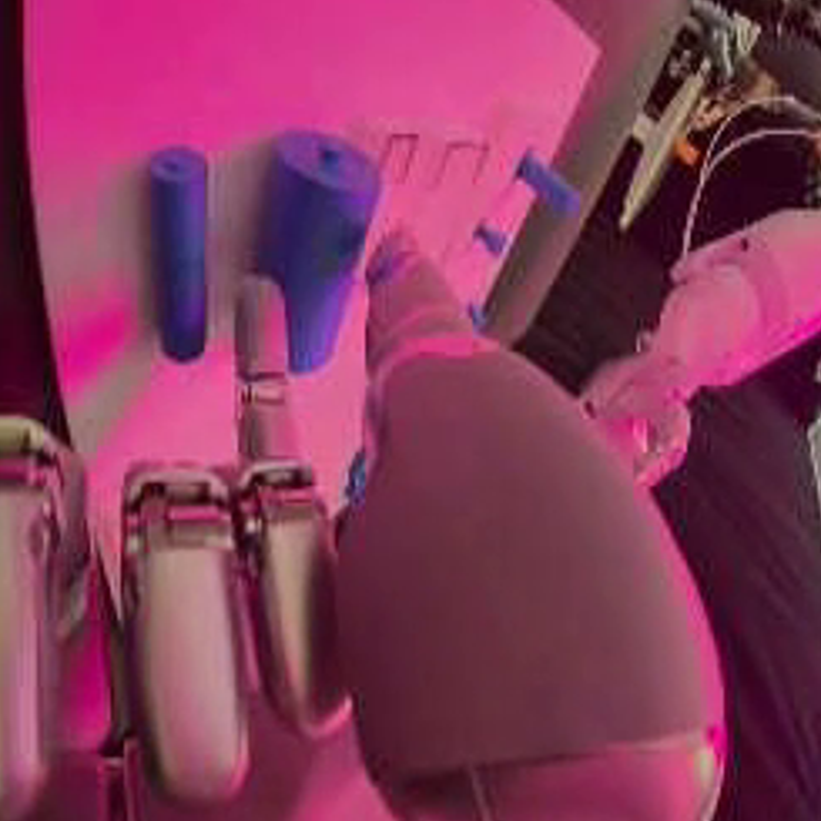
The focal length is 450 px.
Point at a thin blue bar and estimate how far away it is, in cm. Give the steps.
Pixel: (179, 246)
Edges: (177, 149), (177, 363)
Size in the image = 363 - 149 = 214 px
True size: about 5.1 cm
Depth = focal length * true size / size in the image = 450 * 5.1 / 214 = 10.7 cm
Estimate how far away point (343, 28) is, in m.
0.120
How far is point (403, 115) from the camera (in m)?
0.166
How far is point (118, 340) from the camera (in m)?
0.125
